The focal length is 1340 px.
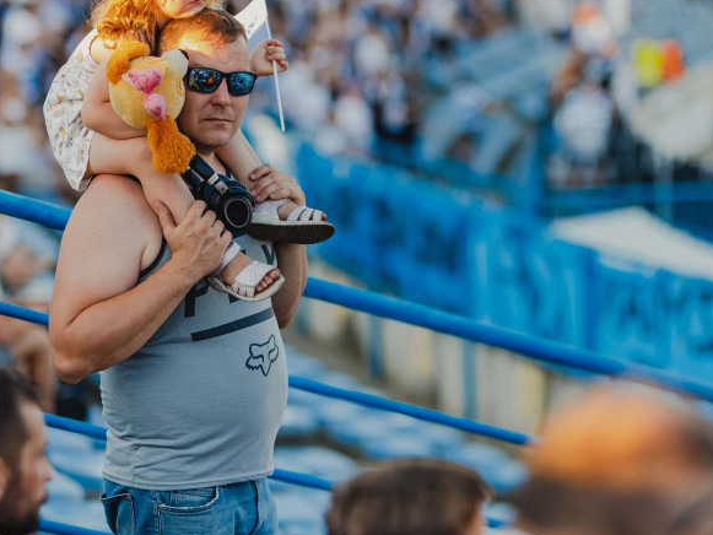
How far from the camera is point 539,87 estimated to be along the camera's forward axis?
66.4 feet

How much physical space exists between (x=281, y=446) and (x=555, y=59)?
591 inches

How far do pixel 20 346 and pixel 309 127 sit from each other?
9990mm

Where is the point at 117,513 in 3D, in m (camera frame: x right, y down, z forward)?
(-0.41, 0.42, 2.26)

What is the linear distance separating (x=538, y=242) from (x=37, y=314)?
24.2 ft

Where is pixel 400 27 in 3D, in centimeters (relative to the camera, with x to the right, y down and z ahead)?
(65, -355, 1975)

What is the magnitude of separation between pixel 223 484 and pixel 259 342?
24 centimetres

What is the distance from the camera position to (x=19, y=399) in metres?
2.01

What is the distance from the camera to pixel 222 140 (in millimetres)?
2245

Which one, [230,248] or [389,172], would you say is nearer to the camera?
[230,248]

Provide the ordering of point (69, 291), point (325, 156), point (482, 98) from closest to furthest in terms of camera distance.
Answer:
point (69, 291) → point (325, 156) → point (482, 98)

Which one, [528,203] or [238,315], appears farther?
[528,203]

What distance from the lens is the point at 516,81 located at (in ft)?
66.9

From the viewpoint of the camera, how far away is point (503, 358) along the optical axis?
948 cm

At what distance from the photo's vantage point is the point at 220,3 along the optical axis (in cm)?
253

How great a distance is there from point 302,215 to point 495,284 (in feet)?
26.9

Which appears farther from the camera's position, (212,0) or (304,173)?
(304,173)

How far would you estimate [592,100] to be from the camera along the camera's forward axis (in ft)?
51.7

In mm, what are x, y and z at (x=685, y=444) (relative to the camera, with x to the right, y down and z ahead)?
(345, 186, 1423)

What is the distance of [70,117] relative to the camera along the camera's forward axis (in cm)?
231

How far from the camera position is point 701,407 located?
1.70 meters

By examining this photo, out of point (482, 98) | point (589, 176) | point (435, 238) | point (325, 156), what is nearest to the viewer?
point (435, 238)

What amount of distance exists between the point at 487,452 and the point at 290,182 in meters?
6.07
